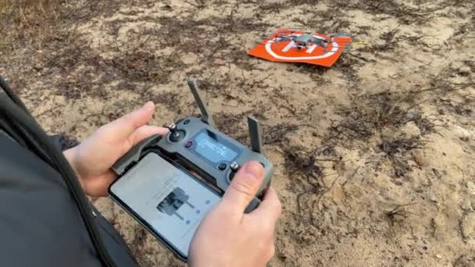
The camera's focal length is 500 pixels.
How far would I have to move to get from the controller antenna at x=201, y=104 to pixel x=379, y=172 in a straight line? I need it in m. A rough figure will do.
About 0.37 m.
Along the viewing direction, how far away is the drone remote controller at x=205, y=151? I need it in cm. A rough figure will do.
About 52 cm.
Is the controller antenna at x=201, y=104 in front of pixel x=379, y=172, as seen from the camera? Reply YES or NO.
YES.
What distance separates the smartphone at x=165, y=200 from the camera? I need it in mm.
About 506 mm.
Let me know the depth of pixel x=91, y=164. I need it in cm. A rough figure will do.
About 54 cm.
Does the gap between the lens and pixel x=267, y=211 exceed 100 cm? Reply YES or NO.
NO.
